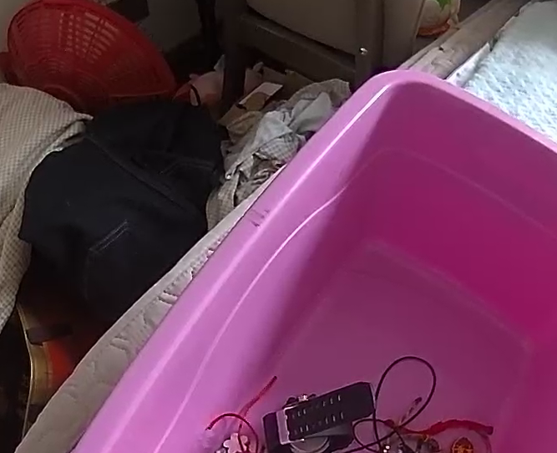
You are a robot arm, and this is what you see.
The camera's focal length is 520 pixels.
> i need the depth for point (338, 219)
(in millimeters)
~379 mm
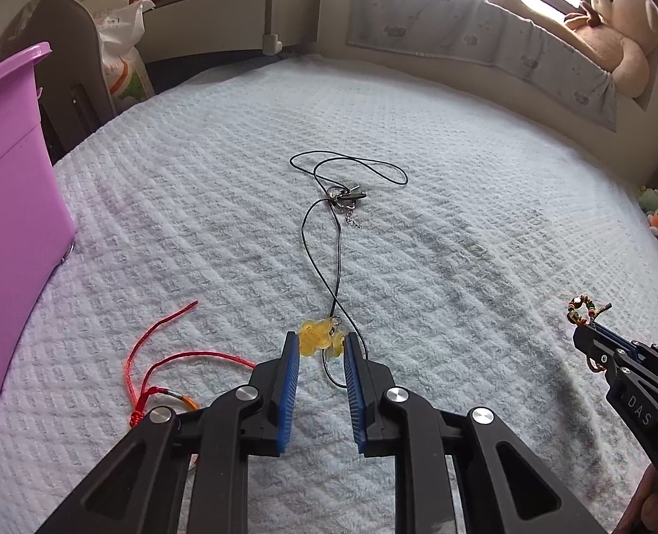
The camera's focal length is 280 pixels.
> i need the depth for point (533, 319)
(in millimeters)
~181 mm
